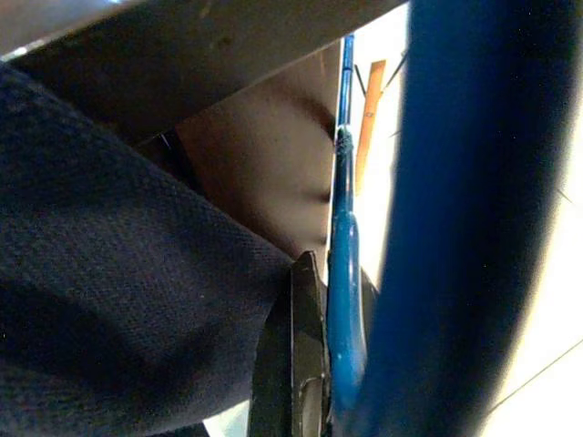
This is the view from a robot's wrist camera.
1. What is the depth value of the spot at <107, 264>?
6.1 centimetres.
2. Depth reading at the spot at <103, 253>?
5.9 centimetres.
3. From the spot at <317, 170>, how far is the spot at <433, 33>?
4.8 centimetres.
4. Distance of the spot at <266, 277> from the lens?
8.9 centimetres.
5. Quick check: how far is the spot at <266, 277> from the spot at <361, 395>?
3.5 centimetres.
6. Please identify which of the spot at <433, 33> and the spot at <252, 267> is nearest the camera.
The spot at <433, 33>.
